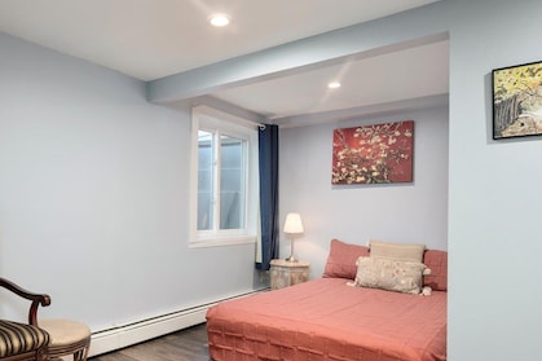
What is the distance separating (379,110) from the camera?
4698 millimetres

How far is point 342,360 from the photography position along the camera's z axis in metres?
2.60

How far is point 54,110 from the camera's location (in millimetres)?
2996

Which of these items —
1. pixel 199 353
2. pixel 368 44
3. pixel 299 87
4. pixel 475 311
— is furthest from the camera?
pixel 299 87

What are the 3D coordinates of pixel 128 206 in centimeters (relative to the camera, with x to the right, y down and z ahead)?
(-123, 22, 353)

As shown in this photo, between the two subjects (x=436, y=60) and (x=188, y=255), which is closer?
(x=436, y=60)

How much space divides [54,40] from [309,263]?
11.7 feet

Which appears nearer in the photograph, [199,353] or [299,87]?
[199,353]

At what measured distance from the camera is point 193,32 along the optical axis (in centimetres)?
276

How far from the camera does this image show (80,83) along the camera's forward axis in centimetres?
319

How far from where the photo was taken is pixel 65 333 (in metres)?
2.39

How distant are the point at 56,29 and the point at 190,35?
0.86m

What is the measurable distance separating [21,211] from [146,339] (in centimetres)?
158

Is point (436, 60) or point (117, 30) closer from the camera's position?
point (117, 30)

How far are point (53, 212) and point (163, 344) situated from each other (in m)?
1.47

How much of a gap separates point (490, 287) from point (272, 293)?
6.35ft

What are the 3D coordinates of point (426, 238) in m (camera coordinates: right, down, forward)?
(1.56, 0.61, 4.54)

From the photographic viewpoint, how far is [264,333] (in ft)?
9.52

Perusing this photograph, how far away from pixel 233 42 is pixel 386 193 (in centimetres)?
262

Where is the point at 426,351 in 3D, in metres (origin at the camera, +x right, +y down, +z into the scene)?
(0.86, 0.96, 2.43)

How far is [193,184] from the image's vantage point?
422 cm

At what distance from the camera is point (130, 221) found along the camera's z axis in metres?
3.54

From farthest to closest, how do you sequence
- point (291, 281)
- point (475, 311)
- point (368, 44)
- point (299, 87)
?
point (291, 281)
point (299, 87)
point (368, 44)
point (475, 311)
